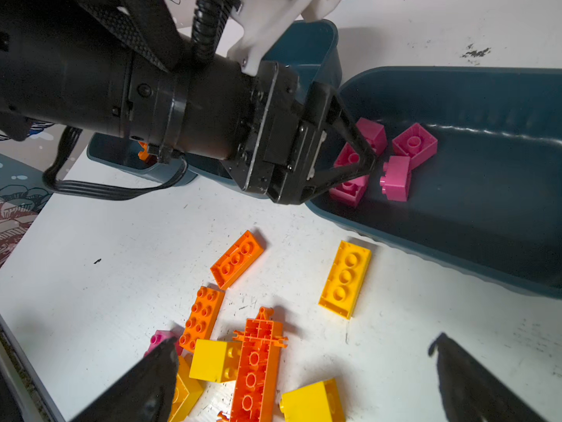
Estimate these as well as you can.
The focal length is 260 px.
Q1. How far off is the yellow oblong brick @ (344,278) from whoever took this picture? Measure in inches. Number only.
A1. 9.9

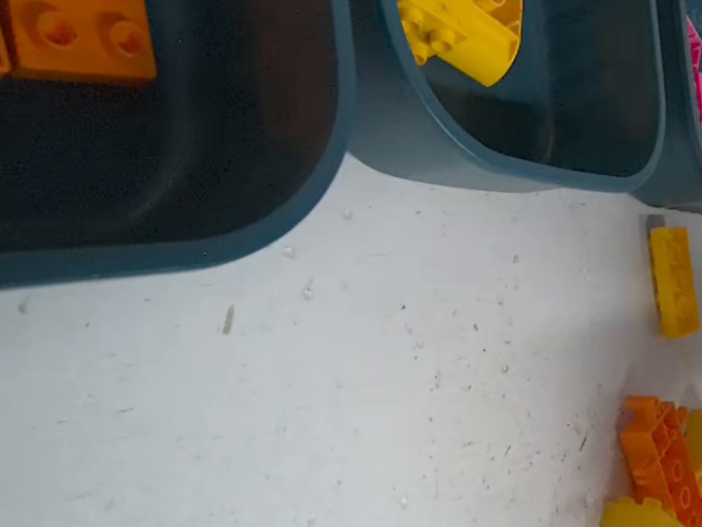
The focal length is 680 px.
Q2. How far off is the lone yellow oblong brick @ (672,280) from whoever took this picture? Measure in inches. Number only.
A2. 14.9

